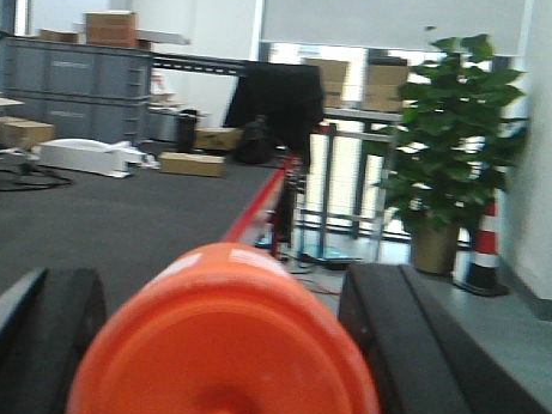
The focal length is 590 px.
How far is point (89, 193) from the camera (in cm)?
168.0
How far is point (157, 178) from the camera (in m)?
1.950
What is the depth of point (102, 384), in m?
0.088
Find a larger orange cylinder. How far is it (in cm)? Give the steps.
Position in the image: (226, 378)
Edge pixels: (92, 344), (355, 344)
Apparent size = 355 - 92 = 263 px
Physical size ~ 3.9 cm
Depth = focal length * physical size / apparent size = 590 * 3.9 / 263 = 8.7 cm
